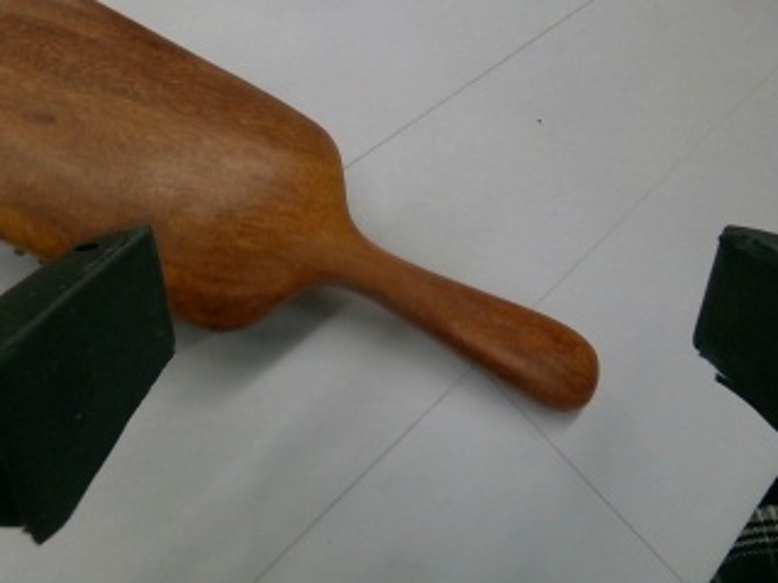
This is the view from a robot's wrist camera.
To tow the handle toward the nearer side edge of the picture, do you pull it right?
yes

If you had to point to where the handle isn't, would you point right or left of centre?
left

